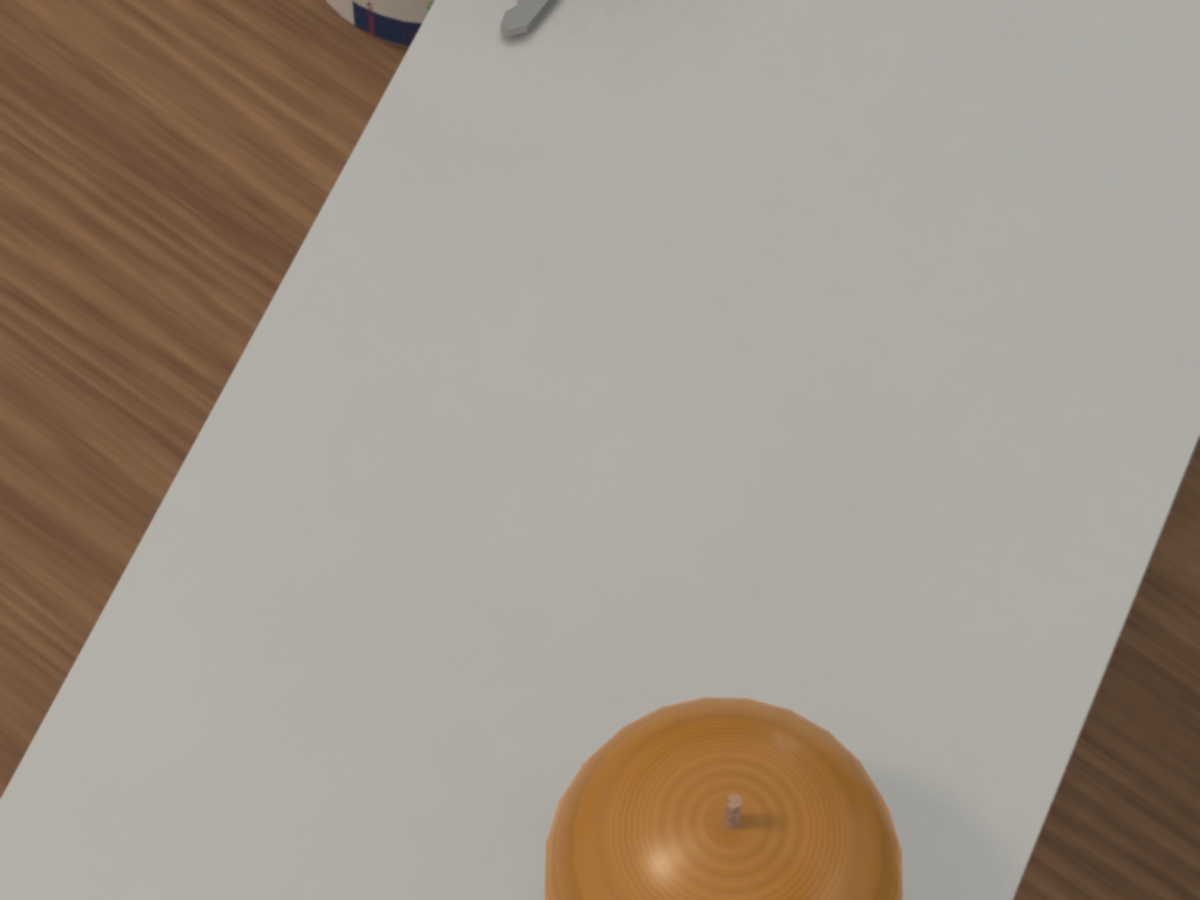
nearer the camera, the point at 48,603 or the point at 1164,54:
point at 1164,54
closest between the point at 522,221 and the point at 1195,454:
point at 522,221
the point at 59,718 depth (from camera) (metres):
0.625
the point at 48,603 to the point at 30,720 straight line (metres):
0.031
